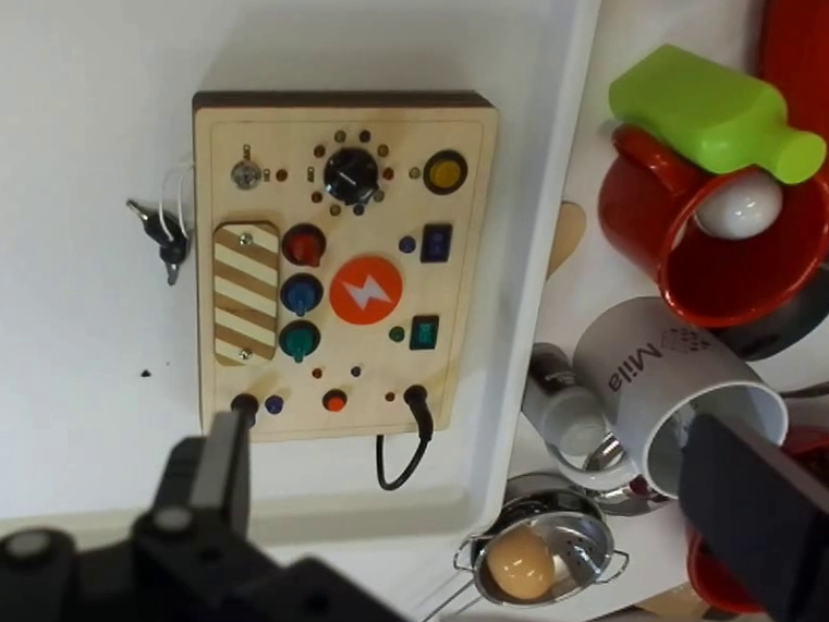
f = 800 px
The picture puts the black dial at a depth of 39 cm.
The real-world width of the black dial is close to 3 cm.
Between the black dial @ (352,169) and the green bottle @ (710,109), the distance is 16 cm.
The green bottle is approximately 4 cm in width.
